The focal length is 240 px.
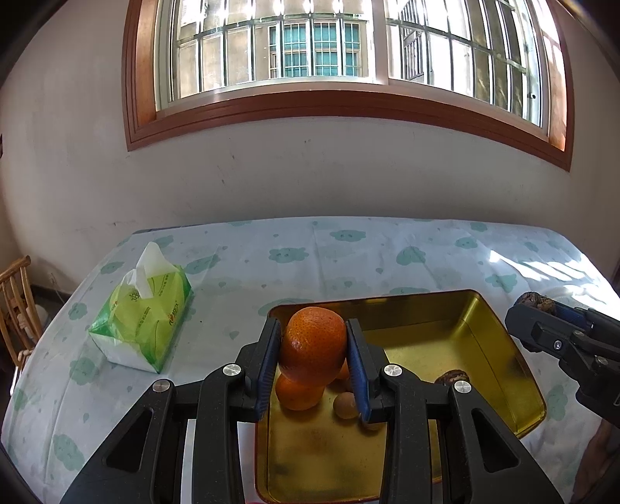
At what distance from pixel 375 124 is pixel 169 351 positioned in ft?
1.970

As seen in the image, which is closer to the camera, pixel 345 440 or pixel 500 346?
pixel 345 440

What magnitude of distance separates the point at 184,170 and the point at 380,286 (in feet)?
1.973

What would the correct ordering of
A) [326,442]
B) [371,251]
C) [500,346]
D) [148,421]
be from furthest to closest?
[371,251] > [500,346] > [326,442] > [148,421]

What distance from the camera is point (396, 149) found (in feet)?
1.704

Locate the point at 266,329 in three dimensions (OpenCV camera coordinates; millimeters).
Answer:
(-21, 31, 107)

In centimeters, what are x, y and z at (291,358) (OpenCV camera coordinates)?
(-0.9, 4.2, 10.0)

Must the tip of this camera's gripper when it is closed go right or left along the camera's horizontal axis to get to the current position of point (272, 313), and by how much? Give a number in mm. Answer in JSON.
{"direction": "left", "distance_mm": 36}

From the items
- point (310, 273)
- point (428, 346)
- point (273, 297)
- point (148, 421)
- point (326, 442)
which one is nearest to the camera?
point (148, 421)

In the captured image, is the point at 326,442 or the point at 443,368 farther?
the point at 443,368

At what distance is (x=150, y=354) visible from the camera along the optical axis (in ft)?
0.628

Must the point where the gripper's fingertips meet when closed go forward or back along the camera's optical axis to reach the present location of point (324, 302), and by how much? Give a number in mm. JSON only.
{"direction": "forward", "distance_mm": 97}

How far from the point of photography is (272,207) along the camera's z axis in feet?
2.061

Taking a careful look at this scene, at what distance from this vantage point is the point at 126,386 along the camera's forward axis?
0.584 ft

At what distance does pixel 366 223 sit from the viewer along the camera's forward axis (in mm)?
481

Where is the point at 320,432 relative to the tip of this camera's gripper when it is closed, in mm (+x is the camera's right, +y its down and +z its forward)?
(8, 107, 32)

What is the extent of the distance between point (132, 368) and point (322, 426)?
221 millimetres

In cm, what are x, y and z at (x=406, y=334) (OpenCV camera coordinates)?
(10.8, 8.1, 24.5)

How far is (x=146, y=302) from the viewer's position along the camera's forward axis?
0.216m

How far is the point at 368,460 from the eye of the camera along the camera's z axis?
5.43 inches

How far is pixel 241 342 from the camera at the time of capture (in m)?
0.245

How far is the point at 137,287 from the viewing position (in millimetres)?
208

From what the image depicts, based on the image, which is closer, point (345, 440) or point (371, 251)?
point (345, 440)

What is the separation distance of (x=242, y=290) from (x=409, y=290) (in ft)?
0.758

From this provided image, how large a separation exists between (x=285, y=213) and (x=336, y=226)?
0.214 meters

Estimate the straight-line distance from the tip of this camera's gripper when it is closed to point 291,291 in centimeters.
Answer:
18.8

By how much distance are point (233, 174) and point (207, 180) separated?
0.269ft
